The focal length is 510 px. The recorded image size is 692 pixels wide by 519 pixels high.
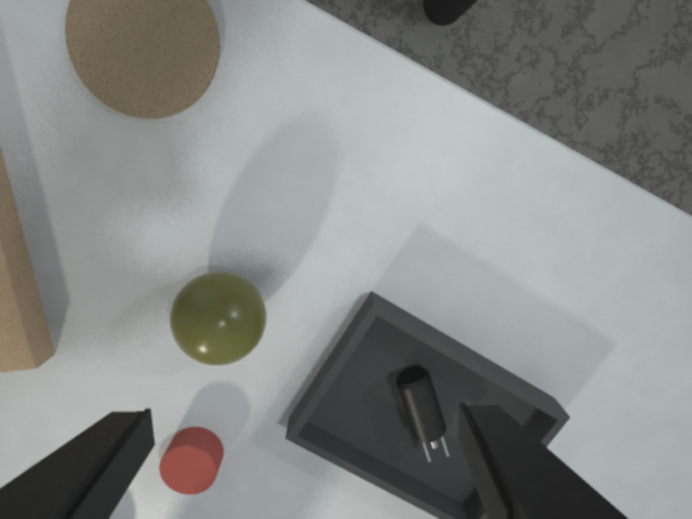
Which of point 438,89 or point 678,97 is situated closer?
point 438,89

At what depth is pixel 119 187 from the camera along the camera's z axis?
31.5 cm

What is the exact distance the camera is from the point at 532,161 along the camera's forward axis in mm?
315

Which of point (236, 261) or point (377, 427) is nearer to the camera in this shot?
point (236, 261)

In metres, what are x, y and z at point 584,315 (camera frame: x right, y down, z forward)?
(0.160, 0.037, 0.341)

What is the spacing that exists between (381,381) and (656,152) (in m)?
1.12

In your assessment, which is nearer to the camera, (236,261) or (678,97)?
(236,261)

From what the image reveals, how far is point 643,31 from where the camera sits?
3.627ft

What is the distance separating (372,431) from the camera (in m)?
0.36

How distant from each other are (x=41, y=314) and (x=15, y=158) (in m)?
0.10

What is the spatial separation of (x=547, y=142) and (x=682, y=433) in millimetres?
235

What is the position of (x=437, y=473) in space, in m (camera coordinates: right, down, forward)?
(0.066, 0.154, 0.366)

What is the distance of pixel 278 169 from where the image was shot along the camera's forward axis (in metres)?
0.31

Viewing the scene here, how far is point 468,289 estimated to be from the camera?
0.34m

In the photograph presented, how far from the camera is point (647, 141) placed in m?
1.16

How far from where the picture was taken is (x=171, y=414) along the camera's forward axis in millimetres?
354
